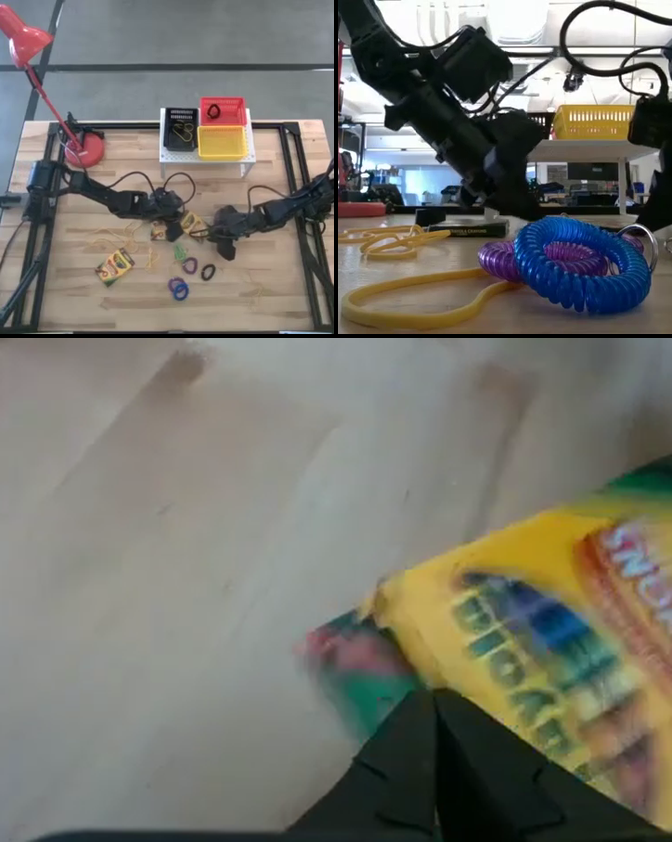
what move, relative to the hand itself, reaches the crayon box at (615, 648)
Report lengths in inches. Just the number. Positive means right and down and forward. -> (1.5, -0.3, 0.5)
